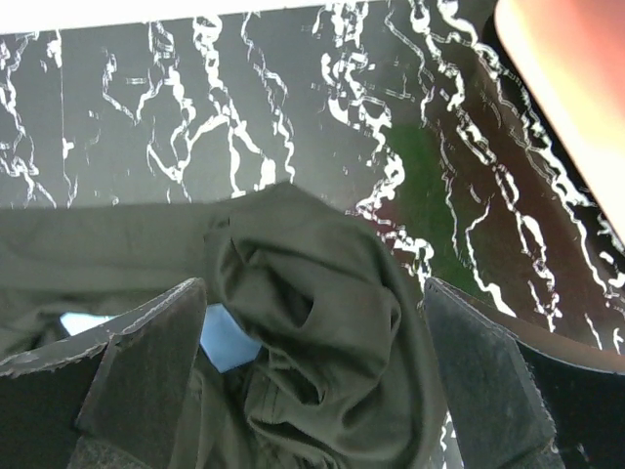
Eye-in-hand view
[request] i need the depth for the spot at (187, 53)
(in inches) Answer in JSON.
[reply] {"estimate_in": 13.6}
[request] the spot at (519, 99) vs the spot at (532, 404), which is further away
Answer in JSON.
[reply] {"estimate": "spot at (519, 99)"}
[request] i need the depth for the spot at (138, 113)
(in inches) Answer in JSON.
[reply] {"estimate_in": 12.5}
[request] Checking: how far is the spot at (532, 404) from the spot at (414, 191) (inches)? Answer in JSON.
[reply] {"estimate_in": 10.1}
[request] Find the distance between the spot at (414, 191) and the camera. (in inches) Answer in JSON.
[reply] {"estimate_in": 12.5}
